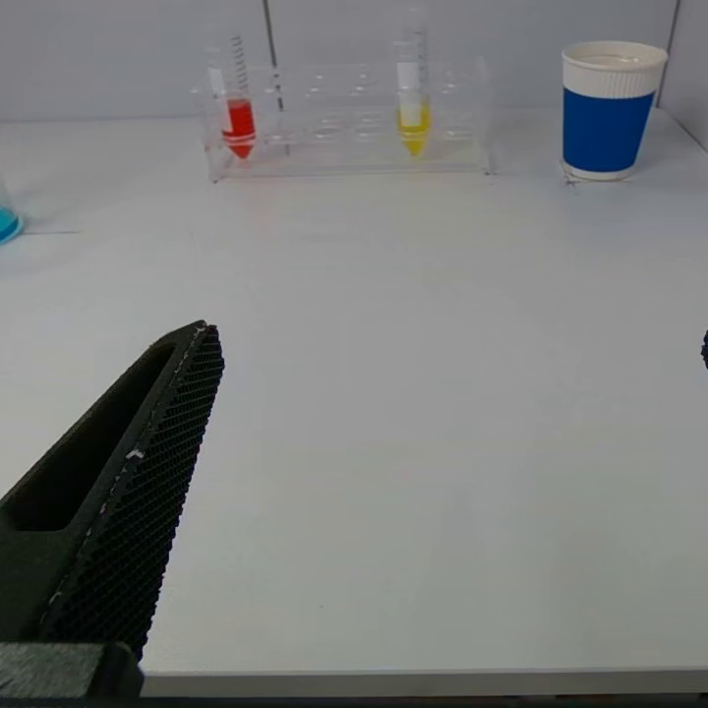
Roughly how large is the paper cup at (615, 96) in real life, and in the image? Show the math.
Real size ≈ 10.9 cm
Edges: (615, 41), (615, 179)
Size in pixels = 179 − 41 = 138 px
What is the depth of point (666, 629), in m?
0.219
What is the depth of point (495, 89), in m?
0.664
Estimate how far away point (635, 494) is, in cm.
26.6
